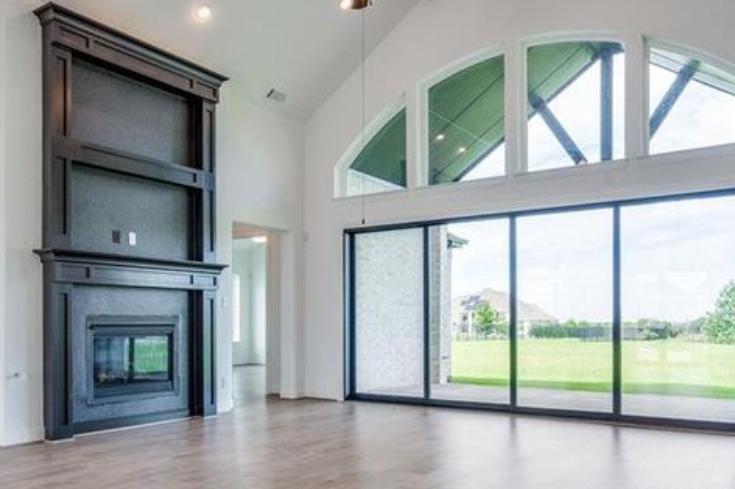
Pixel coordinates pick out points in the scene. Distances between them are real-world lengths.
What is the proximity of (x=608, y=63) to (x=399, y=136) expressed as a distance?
8.64 feet

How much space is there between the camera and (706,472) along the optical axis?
4.61 m

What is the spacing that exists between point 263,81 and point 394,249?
2723mm

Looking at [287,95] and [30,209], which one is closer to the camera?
[30,209]

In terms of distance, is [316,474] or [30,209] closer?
[316,474]

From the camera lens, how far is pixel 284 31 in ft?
25.9

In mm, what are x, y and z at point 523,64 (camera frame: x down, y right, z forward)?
(-1999, 1754, 7791)

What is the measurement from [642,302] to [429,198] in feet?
9.20

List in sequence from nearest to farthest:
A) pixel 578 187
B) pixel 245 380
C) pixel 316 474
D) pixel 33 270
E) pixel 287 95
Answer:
1. pixel 316 474
2. pixel 33 270
3. pixel 578 187
4. pixel 287 95
5. pixel 245 380

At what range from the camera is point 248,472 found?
449 centimetres

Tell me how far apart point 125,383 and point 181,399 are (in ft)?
2.58

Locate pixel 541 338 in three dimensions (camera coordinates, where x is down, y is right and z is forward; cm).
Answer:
(109, 195, 739)

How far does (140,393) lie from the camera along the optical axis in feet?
21.4

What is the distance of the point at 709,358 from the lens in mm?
6448

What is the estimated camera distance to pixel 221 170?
799 centimetres

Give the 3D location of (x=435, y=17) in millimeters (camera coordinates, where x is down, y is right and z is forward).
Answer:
(-2736, 804, 8424)

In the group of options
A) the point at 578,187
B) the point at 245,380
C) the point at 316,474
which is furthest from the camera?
the point at 245,380

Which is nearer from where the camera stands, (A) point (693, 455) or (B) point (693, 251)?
(A) point (693, 455)

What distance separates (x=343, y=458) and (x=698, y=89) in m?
5.05

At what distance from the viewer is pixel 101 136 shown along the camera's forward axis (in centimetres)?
646

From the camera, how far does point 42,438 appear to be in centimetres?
565

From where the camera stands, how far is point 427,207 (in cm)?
832

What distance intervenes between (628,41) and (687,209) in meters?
1.84
